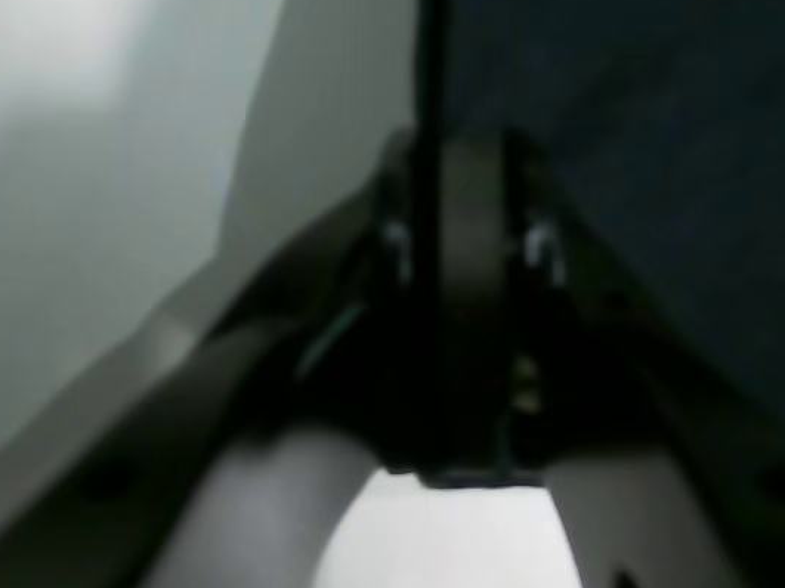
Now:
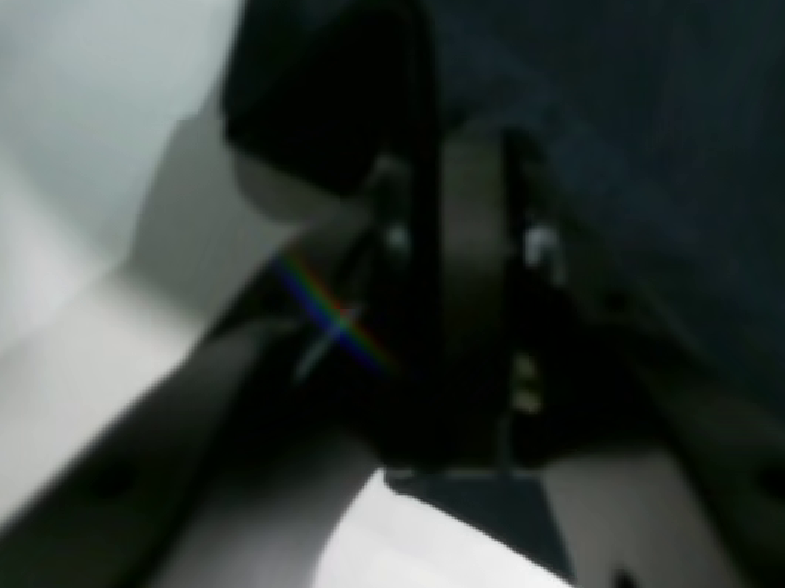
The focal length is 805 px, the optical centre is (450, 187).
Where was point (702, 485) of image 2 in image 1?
on the gripper
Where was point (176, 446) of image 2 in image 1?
on the gripper
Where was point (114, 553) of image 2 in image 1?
on the gripper
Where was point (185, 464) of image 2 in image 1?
on the gripper
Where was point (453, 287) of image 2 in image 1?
on the gripper
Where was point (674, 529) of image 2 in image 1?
on the gripper
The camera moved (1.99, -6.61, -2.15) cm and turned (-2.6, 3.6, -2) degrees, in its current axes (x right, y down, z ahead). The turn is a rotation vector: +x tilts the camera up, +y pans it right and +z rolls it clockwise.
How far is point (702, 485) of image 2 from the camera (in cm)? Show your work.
Match in image 1: it moves with the camera, so can't triangulate
Depth by eye ≈ 6.1 cm
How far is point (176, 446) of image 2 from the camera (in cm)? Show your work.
Match in image 1: it moves with the camera, so can't triangulate
Depth by eye ≈ 6.5 cm
